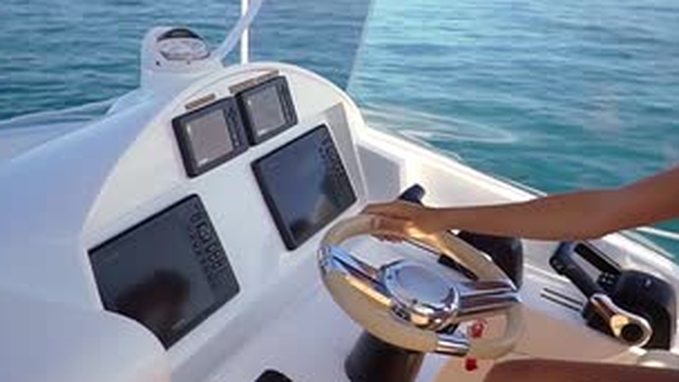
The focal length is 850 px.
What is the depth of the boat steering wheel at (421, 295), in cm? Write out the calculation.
Edge pixels: (319, 268), (523, 312)
True span: about 28.4 cm
Apparent span = sqrt((523 - 319)^2 + (312 - 268)^2) = 209 px
Distance = focal length * true span / apparent span = 850 * 28.4 / 209 = 115.5 cm
